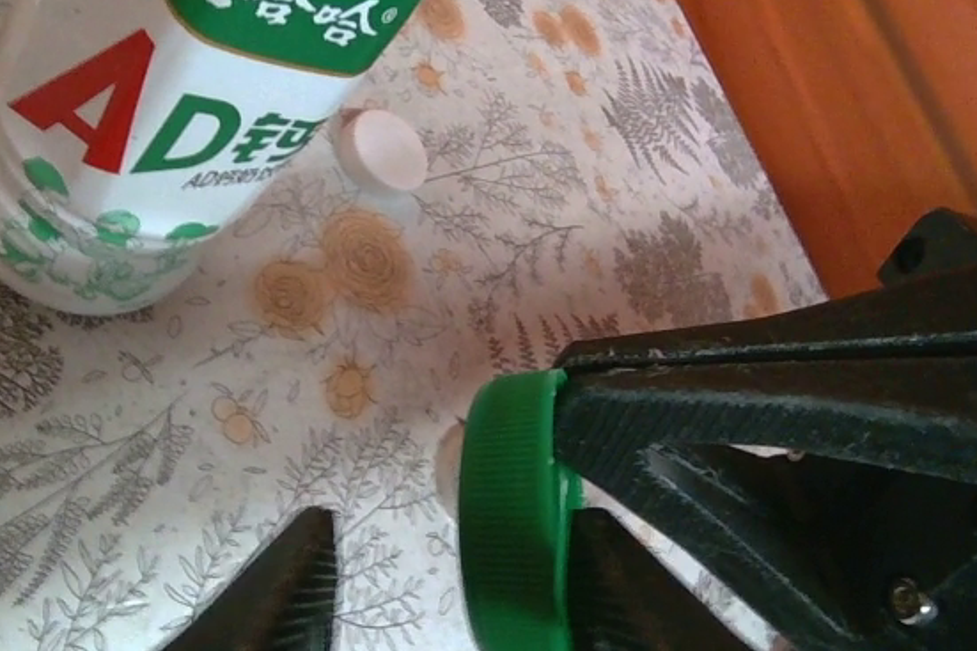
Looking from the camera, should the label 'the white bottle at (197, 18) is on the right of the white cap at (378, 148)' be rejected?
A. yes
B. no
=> A
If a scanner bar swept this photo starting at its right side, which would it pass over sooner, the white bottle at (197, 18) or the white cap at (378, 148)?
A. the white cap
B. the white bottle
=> A
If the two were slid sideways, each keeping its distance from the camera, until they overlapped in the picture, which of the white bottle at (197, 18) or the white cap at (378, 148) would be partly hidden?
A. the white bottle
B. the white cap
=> B
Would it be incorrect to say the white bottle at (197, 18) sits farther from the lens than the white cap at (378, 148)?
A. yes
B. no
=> A
